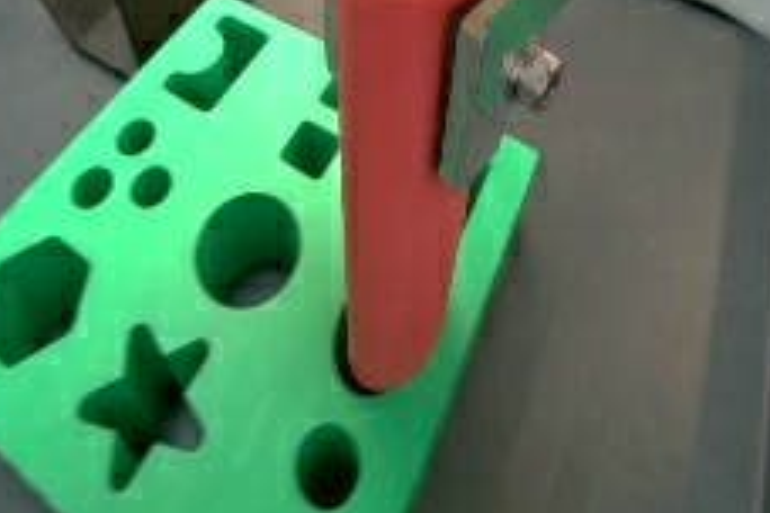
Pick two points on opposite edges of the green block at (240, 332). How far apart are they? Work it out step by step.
Actual size: about 23.6 cm
Edge pixels: (3, 214), (441, 433)
Apparent size = sqrt((441 - 3)^2 + (433 - 214)^2) = 490 px
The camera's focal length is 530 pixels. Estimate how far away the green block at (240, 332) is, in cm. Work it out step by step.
Depth = focal length * actual size / apparent size = 530 * 23.6 / 490 = 25.5 cm
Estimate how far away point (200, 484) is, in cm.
21.0
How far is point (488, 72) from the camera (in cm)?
11.3
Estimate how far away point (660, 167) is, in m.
0.355
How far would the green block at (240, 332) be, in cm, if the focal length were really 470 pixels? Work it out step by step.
Depth = focal length * actual size / apparent size = 470 * 23.6 / 490 = 22.6 cm
